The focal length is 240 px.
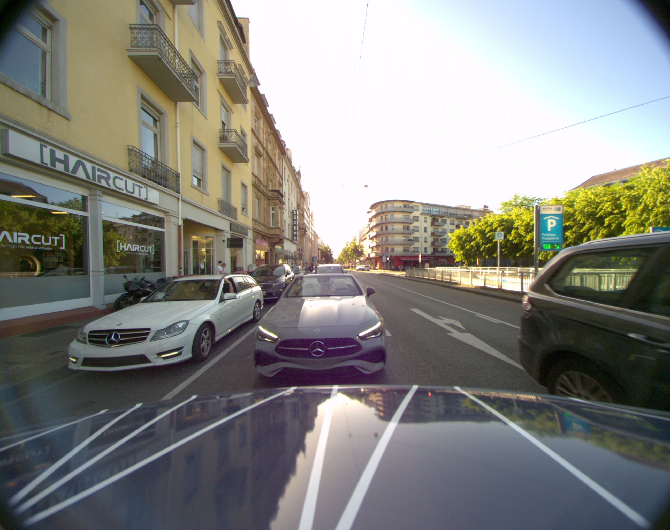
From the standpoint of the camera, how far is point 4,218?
8483 mm

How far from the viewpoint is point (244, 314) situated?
5.78 metres

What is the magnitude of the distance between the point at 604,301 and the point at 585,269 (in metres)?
0.38

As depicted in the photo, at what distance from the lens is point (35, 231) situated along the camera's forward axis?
9361mm

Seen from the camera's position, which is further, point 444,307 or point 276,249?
point 276,249

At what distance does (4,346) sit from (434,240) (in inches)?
2790

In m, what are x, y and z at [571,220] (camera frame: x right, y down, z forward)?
(19.36, -3.90, 19.37)

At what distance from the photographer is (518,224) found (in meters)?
24.3

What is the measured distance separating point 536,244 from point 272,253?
21.9m

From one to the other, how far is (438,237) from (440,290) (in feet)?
189

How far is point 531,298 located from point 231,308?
5.20m

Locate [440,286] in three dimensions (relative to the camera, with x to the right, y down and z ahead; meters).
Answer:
(7.58, 1.39, 17.16)

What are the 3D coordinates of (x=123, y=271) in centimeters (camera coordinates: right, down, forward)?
(-1007, 18, 1113)

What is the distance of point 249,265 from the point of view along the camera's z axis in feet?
60.0

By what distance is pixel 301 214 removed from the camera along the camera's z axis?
159ft

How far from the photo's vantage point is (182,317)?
158 inches

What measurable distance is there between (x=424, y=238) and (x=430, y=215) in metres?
6.75

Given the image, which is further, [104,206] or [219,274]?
[219,274]

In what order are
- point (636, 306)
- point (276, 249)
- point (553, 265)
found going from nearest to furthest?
1. point (553, 265)
2. point (636, 306)
3. point (276, 249)

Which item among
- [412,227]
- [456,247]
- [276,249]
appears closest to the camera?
[276,249]

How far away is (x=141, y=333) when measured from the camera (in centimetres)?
342

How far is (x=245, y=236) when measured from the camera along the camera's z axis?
17705 mm

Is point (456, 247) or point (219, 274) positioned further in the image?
point (456, 247)
